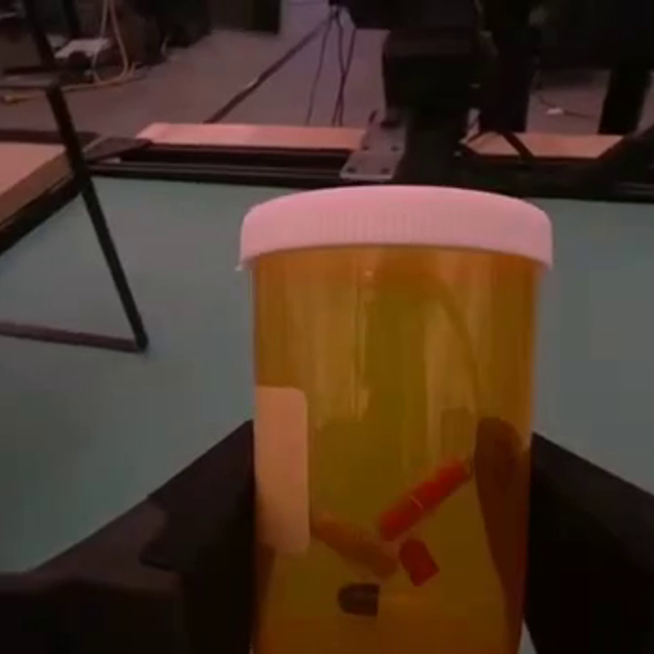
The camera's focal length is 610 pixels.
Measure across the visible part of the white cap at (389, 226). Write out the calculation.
True span ≈ 4.3 cm
Edge pixels: (241, 226), (551, 226)
Span in pixels = 551 - 241 = 310 px
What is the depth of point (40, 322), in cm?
45.8
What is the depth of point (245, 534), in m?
0.080
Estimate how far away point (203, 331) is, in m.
0.430
